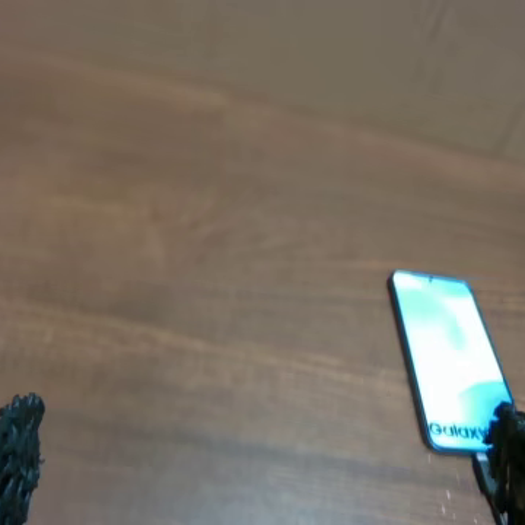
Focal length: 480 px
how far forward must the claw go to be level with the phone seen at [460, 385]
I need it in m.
~0.198 m
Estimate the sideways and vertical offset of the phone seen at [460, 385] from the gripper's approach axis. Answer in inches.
Right 5.4 in / down 6.2 in
